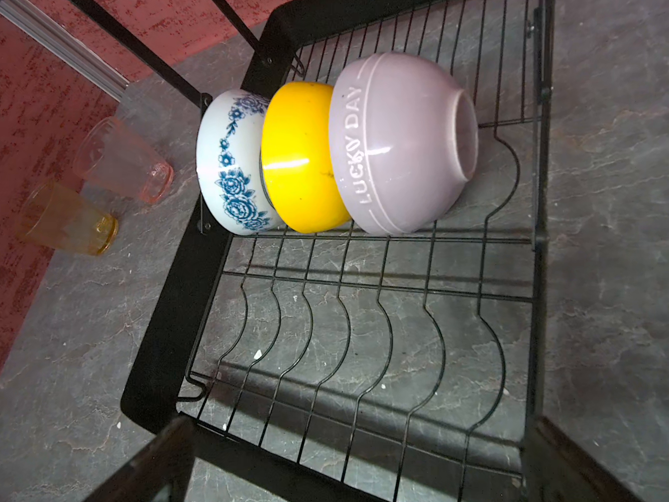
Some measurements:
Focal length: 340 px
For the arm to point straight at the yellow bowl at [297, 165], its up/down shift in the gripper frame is 3.2cm up.
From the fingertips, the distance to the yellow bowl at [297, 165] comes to 16.8cm.
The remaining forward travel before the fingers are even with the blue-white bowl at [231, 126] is 20.1cm.
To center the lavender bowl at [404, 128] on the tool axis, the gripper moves 3.0cm to the right and 5.9cm up.
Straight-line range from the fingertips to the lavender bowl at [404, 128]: 14.5cm.
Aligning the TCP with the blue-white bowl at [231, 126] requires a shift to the left.
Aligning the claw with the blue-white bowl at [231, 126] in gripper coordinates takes 8.7cm to the left and 5.0cm up.
